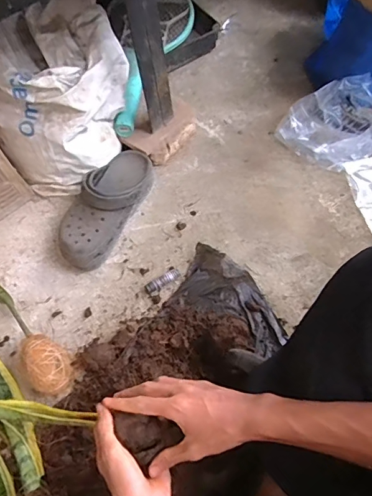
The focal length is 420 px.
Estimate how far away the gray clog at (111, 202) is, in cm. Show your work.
Endpoints: (138, 151), (67, 262)
Actual size ≈ 23.1 cm
Size in pixels = √((138 - 67)² + (262 - 151)²) = 132 px
Distance = focal length × actual size / size in pixels = 420 × 23.1 / 132 = 73.5 cm
